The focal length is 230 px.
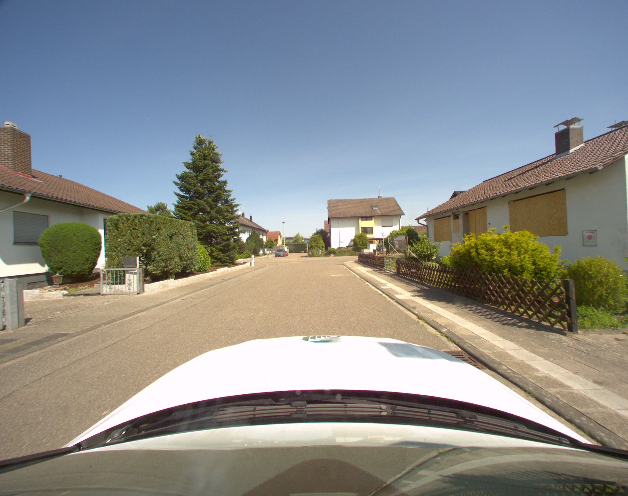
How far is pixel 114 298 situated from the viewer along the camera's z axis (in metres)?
7.47

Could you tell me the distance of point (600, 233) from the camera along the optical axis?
23.6ft

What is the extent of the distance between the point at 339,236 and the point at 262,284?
1340 inches

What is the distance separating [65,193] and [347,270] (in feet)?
46.8

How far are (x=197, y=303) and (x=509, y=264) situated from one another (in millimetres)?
7898

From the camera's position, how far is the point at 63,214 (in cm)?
1094

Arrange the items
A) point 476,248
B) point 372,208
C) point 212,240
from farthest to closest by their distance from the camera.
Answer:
point 372,208 → point 212,240 → point 476,248

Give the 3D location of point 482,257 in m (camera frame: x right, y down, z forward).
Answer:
(3.91, 0.24, 5.59)

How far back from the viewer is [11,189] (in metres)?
8.81

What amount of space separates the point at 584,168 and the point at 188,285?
14.4 m

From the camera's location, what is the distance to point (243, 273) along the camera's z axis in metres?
15.1

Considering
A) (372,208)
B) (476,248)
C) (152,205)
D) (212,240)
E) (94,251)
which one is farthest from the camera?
(372,208)

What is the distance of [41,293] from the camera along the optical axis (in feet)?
27.0

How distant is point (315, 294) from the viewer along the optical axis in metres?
7.28

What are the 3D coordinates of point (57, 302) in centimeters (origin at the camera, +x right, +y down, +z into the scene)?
(-778, 164, 701)

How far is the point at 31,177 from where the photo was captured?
10757mm

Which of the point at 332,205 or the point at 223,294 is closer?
the point at 223,294

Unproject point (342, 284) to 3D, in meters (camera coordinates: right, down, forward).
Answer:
(0.95, 1.48, 9.32)

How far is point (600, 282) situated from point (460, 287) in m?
2.52

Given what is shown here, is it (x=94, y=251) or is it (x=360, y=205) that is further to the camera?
(x=360, y=205)

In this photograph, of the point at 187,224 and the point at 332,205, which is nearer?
the point at 187,224

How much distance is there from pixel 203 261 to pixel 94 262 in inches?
187

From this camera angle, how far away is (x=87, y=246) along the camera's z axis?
9483mm
